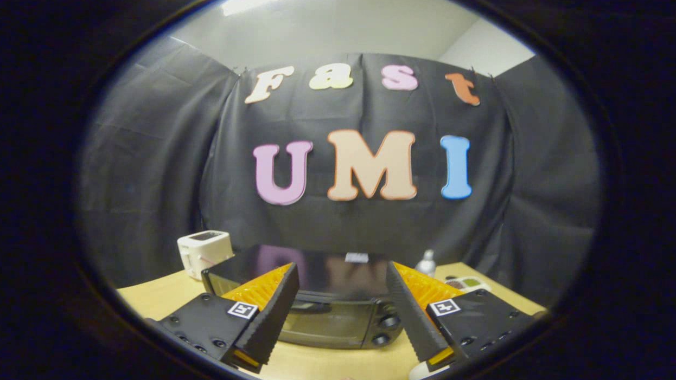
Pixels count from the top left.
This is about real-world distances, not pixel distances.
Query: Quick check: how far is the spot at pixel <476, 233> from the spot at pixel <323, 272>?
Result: Somewhere around 755 millimetres.
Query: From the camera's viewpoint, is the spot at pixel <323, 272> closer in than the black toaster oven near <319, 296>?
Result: No.
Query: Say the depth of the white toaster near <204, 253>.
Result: The camera is 401 millimetres from the white toaster near <204, 253>.
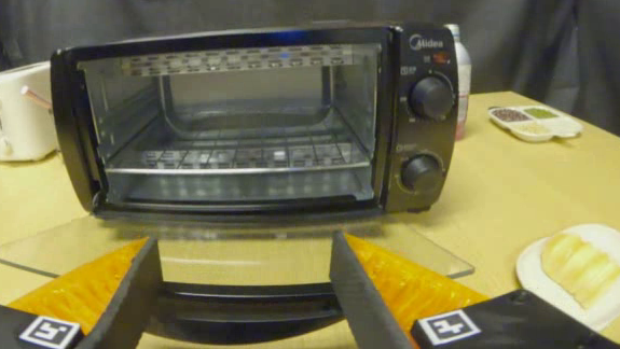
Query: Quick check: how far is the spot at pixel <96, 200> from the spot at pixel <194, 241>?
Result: Somewhere around 107 millimetres.
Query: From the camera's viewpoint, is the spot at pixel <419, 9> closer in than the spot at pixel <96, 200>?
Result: No.
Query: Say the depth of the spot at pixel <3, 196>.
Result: The camera is 369 millimetres from the spot at pixel <3, 196>.
